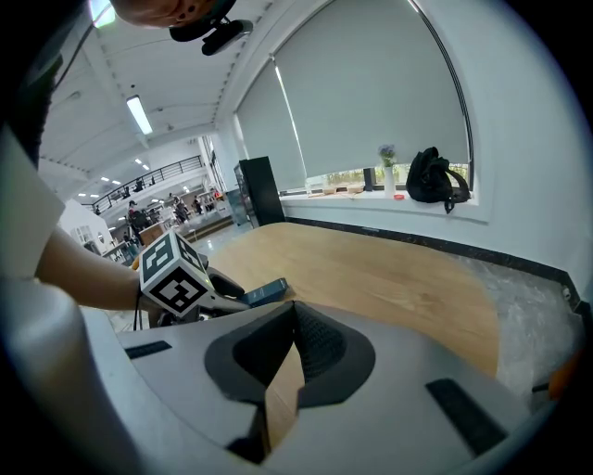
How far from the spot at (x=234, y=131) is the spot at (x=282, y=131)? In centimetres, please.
Roughly 161.1 cm.

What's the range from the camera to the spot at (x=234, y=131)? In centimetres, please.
Roughly 252.0 cm.

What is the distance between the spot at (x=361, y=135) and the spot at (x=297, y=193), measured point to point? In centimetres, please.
Roughly 131.9 cm.

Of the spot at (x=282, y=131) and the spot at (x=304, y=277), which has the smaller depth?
The spot at (x=304, y=277).

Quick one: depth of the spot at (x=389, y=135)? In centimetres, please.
Roughly 86.8 cm.

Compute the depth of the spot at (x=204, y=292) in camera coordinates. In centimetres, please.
Roughly 15.0 cm.

